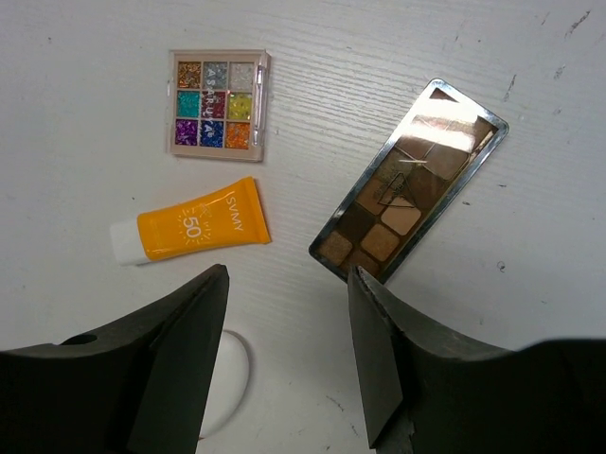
**What depth does the camera see the point at (187, 373) at? Tell me briefly.**
Somewhere near 0.100 meters.

**Depth estimate for the point at (346, 191), please. Answer in a sentence.**
The point at (346, 191) sits about 0.239 meters away.

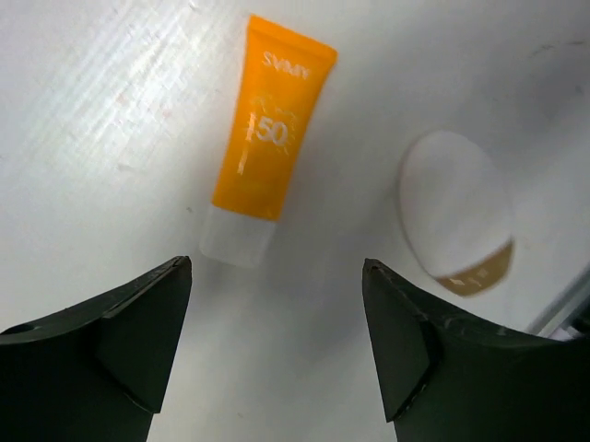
**What depth does the camera see the point at (89, 302) at? Tell me briefly.**
Somewhere near 0.095 meters.

**Depth estimate for the point at (477, 298), please. Answer in a sentence.**
The point at (477, 298) sits about 0.242 meters away.

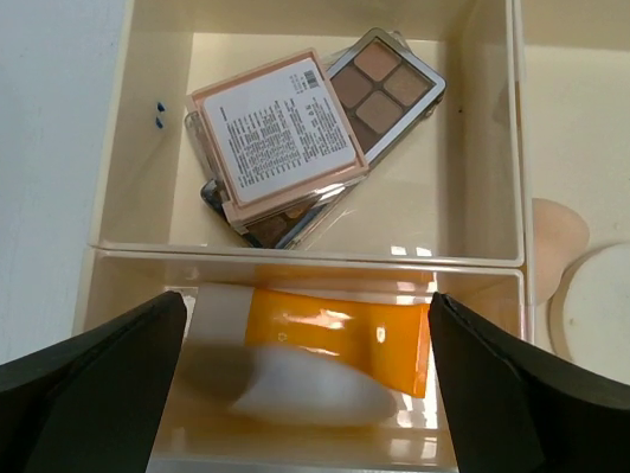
**What depth does the camera see the point at (58, 355) at? Tell me briefly.**
Somewhere near 0.094 meters.

**Depth estimate for the point at (413, 296), please. Answer in a sentence.**
The point at (413, 296) sits about 0.231 meters away.

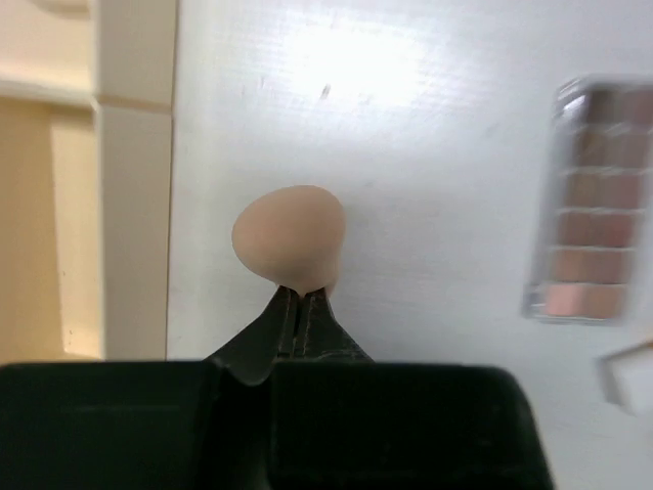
**What depth does the camera see the point at (464, 257) at? Tell me briefly.**
Somewhere near 0.229 meters.

**Depth estimate for the point at (321, 349), please. Answer in a sentence.**
The point at (321, 349) sits about 0.086 meters away.

